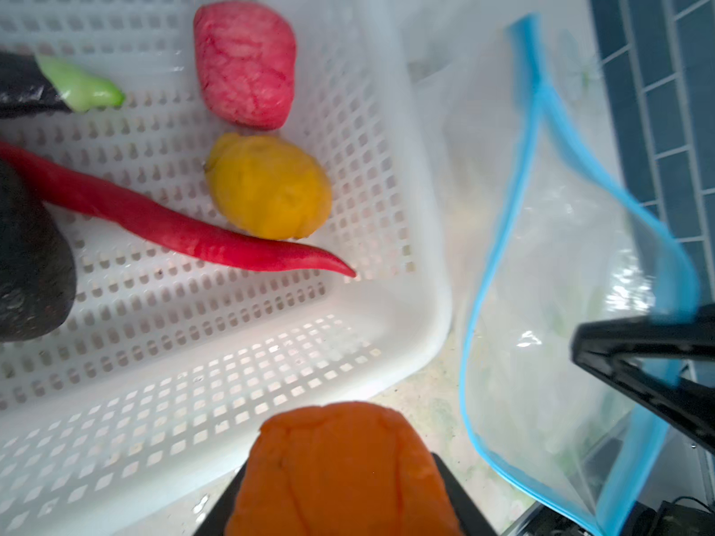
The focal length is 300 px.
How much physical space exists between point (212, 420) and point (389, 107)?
188 millimetres

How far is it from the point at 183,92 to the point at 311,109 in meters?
0.093

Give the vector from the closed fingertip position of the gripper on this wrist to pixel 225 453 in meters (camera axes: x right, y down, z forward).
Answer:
(-0.057, 0.024, 0.043)

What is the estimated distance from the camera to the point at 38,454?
0.494 feet

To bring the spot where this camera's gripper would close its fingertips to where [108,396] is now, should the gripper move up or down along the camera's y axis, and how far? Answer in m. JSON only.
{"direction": "down", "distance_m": 0.025}

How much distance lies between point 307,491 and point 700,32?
661 millimetres

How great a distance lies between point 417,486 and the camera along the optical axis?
6.1 centimetres

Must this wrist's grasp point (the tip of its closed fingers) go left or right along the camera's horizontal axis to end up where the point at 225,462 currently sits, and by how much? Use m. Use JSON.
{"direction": "left", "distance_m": 0.057}

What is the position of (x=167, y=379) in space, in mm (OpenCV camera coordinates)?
(-136, 75, 203)

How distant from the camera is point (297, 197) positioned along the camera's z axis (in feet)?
0.641

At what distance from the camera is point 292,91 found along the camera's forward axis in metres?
0.205

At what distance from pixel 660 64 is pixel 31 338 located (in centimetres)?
74.0

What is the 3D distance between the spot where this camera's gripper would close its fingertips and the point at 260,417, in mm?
76

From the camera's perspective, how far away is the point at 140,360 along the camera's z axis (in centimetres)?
20.3

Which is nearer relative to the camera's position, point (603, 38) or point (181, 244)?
point (181, 244)

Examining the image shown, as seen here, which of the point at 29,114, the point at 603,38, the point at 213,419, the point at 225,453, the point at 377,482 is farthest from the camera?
the point at 603,38

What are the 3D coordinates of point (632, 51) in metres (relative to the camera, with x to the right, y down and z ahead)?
(0.400, -0.293, 0.487)

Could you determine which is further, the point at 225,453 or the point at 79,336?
the point at 79,336

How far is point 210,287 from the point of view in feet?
0.736

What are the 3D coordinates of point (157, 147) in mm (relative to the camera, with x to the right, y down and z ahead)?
(-143, -80, 212)

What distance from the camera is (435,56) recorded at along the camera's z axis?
325 millimetres

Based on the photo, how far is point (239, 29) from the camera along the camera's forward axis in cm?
17.9

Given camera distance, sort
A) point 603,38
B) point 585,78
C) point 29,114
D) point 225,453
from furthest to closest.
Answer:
point 603,38
point 585,78
point 29,114
point 225,453

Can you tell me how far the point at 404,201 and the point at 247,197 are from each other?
0.095 m

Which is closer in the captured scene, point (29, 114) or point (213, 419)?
point (213, 419)

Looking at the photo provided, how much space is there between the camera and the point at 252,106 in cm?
19.6

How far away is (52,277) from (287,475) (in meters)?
0.174
